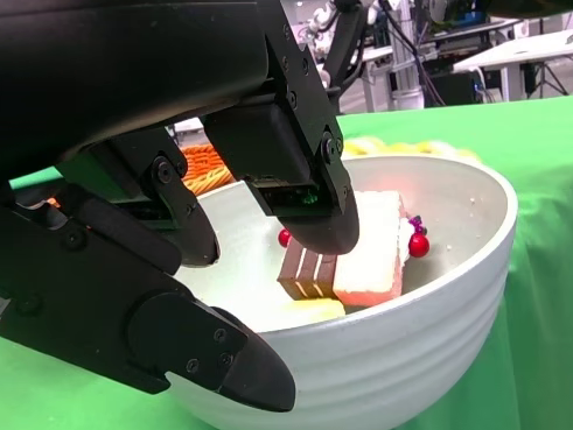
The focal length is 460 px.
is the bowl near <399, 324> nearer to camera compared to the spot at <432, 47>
Yes.
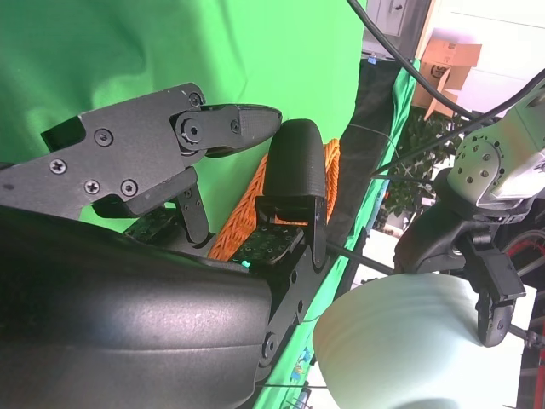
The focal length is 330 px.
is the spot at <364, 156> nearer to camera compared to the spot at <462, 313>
No.
